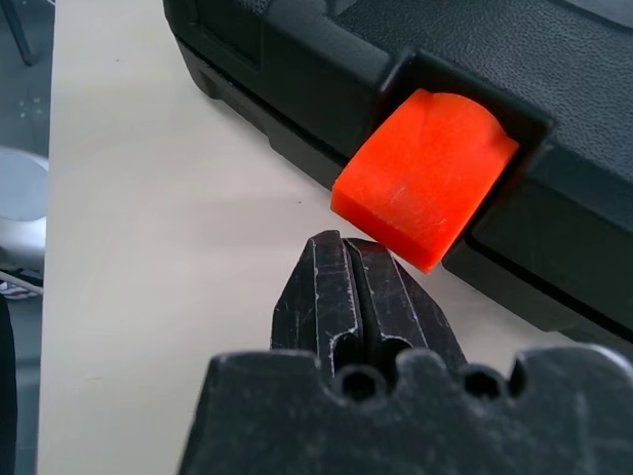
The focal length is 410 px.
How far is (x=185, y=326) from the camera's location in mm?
138

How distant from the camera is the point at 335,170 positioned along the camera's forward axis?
0.130 metres

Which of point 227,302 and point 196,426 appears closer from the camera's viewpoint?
point 196,426

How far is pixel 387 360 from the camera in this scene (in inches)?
2.49

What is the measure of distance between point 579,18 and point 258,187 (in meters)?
0.112

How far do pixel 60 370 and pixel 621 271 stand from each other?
159 millimetres

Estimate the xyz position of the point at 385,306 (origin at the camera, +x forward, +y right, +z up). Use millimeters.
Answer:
(71, 12, -12)

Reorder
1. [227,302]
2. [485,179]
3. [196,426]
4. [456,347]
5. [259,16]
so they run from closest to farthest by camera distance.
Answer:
[196,426] → [456,347] → [485,179] → [259,16] → [227,302]

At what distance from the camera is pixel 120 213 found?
15.4 centimetres

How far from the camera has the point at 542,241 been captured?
97 mm

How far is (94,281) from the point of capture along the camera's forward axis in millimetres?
143

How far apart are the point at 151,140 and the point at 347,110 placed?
0.322 ft

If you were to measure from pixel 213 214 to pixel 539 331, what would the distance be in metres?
0.119

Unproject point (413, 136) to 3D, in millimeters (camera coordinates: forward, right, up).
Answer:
(89, 22, 22)

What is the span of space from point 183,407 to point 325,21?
11.9 centimetres

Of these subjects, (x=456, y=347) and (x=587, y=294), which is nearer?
(x=456, y=347)

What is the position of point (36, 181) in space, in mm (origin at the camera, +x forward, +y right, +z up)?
(309, -214, 43)

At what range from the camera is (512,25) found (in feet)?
0.328

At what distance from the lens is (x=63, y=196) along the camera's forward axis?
15.5 cm

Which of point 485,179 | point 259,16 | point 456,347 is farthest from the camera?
point 259,16

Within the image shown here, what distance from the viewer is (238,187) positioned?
0.526 ft

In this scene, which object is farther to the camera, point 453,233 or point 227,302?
point 227,302

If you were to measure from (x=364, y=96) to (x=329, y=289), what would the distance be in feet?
0.171
